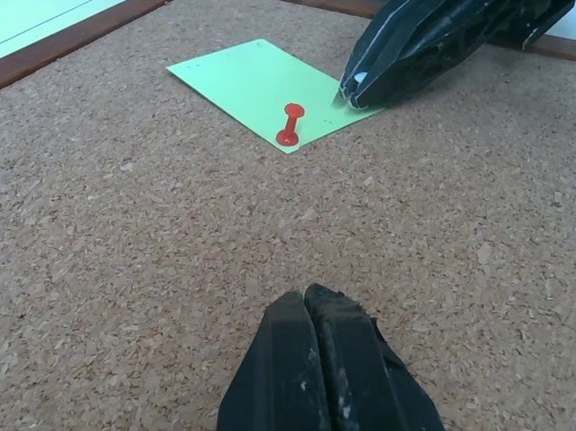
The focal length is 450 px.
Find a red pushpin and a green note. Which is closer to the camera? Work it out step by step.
Red pushpin: at (288, 137), depth: about 15.3 cm
Green note: at (252, 78), depth: about 18.1 cm
Comparison: 15.3 < 18.1
Closer: red pushpin
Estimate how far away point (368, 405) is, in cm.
6.3
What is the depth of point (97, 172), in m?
0.140
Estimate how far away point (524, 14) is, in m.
0.173
